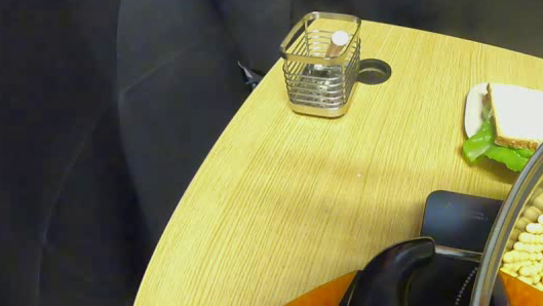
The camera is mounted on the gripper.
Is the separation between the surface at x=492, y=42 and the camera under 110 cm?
yes
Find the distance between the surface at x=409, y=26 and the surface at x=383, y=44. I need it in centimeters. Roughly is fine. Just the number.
10
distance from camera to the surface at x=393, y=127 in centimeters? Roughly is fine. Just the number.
40
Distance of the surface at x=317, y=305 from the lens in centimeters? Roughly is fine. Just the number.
11
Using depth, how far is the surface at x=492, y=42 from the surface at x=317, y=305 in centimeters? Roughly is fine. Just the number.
61
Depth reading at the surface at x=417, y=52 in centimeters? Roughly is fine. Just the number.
50
